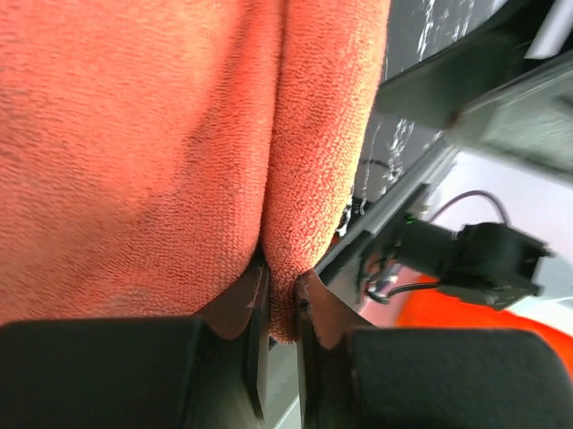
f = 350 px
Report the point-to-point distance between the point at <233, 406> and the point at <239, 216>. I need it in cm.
6.1
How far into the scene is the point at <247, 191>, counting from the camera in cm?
11.6
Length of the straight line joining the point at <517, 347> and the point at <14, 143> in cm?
10.9
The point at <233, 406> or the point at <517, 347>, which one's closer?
point at <517, 347>
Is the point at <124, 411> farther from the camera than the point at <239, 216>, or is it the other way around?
point at <239, 216>
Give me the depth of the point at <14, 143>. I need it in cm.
8.6
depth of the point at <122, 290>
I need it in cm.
11.7
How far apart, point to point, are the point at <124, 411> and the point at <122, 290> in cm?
9.5
